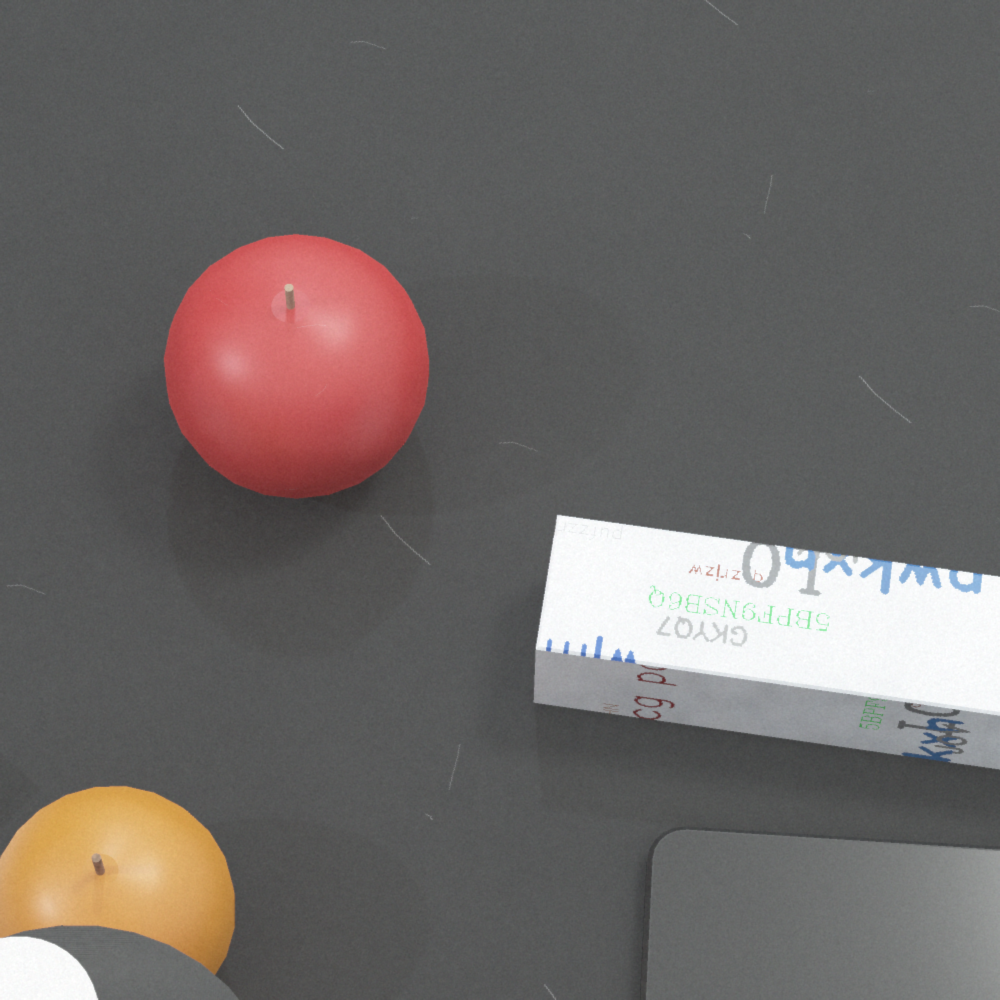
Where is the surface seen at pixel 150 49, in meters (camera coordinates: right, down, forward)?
(-0.112, -0.145, 1.029)

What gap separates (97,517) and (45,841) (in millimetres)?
136

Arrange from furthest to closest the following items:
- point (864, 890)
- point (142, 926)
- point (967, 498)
point (967, 498), point (864, 890), point (142, 926)

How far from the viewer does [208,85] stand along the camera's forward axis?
1.023m

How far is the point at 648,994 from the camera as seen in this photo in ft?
2.892

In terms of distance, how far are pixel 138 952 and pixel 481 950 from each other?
269mm

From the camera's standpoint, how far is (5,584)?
94.5 centimetres

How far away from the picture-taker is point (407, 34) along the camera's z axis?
3.387ft

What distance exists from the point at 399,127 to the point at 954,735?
27.0 centimetres

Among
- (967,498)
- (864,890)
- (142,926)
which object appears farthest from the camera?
(967,498)

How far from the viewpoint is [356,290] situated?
912 mm

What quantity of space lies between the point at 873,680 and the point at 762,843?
0.057 m

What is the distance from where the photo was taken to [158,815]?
85.5 cm

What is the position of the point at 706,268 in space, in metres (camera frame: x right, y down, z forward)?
(0.064, -0.072, 0.994)

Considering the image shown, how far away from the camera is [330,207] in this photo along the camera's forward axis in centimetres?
100.3

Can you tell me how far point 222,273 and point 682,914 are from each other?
224 millimetres

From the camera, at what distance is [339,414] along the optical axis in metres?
0.905

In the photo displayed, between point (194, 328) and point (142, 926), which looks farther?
point (194, 328)

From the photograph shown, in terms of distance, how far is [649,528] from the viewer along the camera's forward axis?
0.910m

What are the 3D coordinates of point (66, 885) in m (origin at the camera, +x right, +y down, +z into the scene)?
(-0.114, 0.101, 0.840)

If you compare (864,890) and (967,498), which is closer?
(864,890)

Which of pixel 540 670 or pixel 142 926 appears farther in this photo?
pixel 540 670

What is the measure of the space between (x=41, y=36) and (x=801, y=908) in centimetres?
37.7
